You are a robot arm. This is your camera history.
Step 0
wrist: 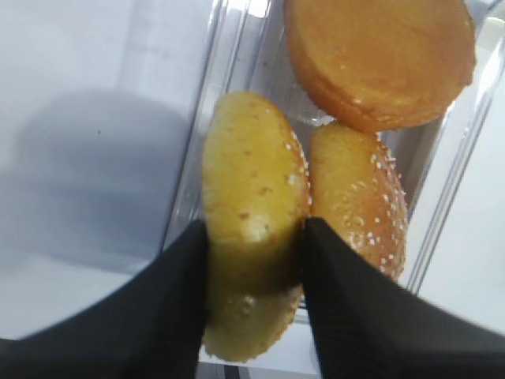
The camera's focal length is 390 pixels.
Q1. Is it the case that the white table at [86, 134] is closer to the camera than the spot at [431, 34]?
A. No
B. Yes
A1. A

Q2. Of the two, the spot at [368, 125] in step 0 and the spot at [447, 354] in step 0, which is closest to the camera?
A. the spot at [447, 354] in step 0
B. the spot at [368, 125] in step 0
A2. A

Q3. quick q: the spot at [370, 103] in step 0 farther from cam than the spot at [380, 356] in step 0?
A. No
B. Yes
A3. B

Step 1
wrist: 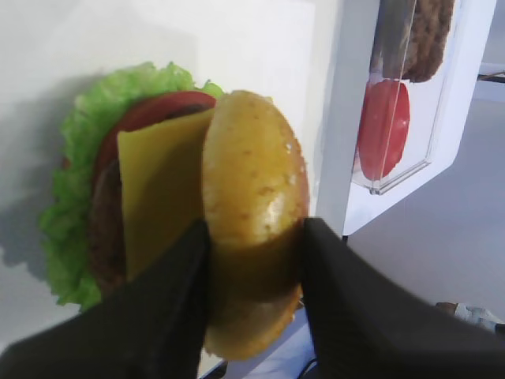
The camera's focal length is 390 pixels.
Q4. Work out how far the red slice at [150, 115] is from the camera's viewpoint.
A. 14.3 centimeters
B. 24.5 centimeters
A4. A

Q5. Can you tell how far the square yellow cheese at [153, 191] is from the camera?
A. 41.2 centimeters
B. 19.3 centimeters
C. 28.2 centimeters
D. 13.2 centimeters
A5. D

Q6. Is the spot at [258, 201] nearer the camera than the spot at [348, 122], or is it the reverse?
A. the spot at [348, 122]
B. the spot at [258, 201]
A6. B

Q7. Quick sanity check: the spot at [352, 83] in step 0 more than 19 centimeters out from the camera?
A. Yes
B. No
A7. B

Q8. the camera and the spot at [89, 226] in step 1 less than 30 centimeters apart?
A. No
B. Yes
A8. B

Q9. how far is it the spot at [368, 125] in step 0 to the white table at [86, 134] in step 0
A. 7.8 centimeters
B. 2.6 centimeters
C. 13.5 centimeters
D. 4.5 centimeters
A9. C

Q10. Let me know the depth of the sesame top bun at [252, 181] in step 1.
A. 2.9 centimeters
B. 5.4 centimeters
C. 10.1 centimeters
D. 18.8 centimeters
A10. C

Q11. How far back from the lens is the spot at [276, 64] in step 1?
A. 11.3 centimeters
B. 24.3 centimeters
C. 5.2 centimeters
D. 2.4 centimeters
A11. B

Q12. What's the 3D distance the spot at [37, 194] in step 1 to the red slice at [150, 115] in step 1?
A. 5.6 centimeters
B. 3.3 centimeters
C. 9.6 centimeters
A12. A

